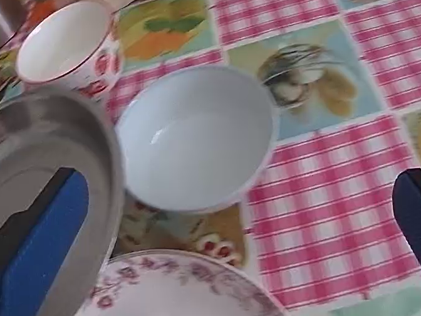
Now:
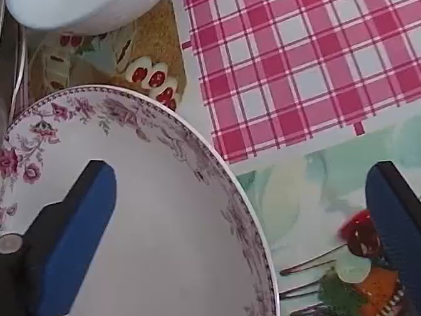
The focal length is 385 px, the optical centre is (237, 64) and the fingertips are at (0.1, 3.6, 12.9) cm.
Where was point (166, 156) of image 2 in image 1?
[232, 305]
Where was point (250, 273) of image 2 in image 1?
out of view
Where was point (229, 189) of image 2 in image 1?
out of view
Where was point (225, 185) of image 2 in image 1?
out of view
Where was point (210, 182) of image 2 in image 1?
out of view
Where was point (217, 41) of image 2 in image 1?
[273, 231]
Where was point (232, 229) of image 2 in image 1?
out of view
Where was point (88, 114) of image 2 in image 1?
[172, 269]
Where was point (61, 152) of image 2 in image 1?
[135, 291]
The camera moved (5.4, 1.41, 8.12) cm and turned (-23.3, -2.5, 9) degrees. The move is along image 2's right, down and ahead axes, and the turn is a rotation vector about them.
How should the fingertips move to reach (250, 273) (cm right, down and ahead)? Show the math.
Same point in image 1: out of view, so can't triangulate
Estimated depth ≈ 13.0 cm
Right of the camera ≈ 0.5 cm
Down from the camera ≈ 7.9 cm
From the fingertips = (right, down, depth) - fingertips = (0.5, 7.9, 13.0) - (0.1, 3.6, 12.9) = (0.4, 4.3, 0.1) cm
If I closed now, would that point be between the fingertips? no
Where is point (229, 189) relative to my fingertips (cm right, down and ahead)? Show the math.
Same point in image 1: out of view, so can't triangulate
Estimated depth ≈ 13.4 cm
Right of the camera ≈ -0.3 cm
Down from the camera ≈ 4.5 cm
From the fingertips = (right, down, depth) - fingertips = (-0.3, 4.5, 13.4) - (0.1, 3.6, 12.9) = (-0.4, 0.9, 0.5) cm
If I closed now, would that point be between the fingertips? yes
